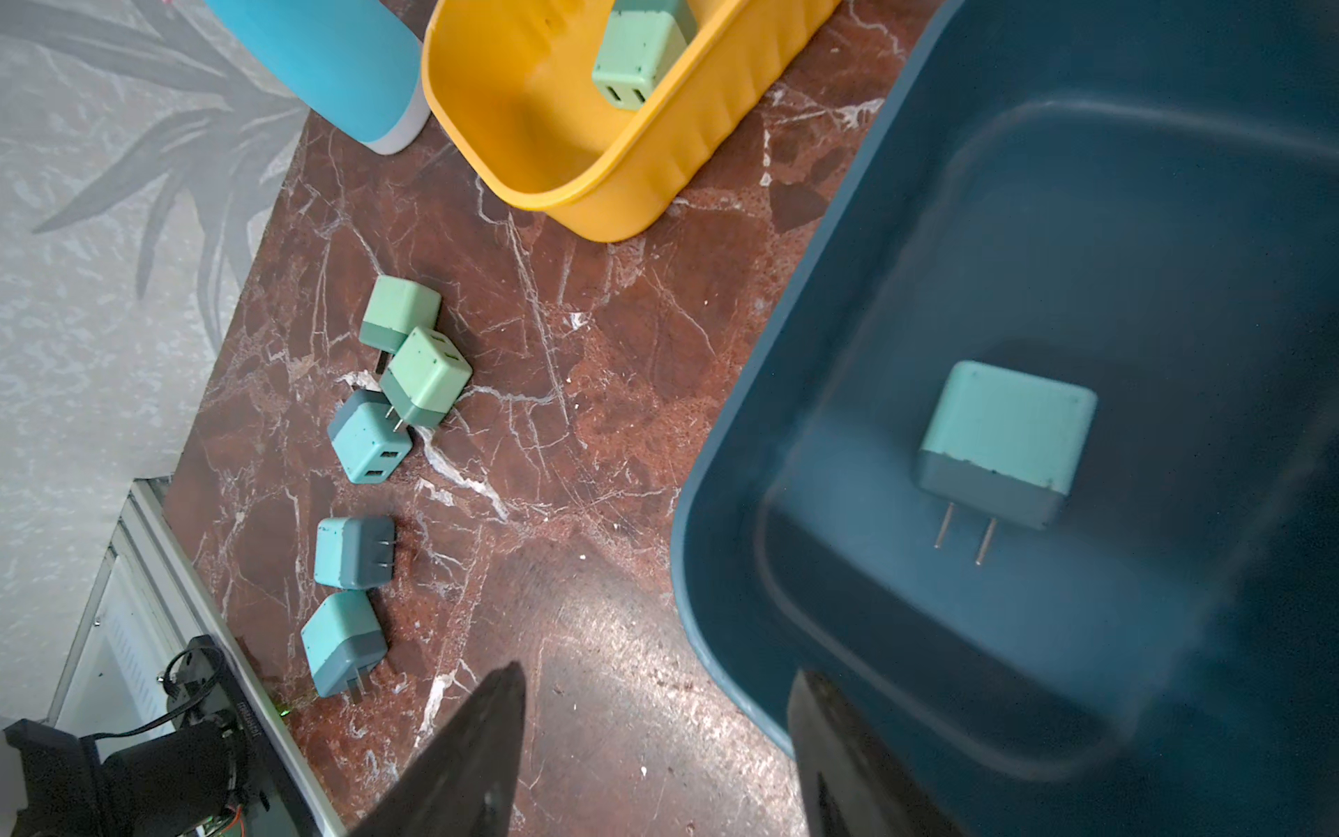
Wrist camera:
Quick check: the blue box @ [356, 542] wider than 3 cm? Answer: Yes
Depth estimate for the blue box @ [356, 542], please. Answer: 29.3 cm
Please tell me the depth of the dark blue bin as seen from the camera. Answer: 17.2 cm
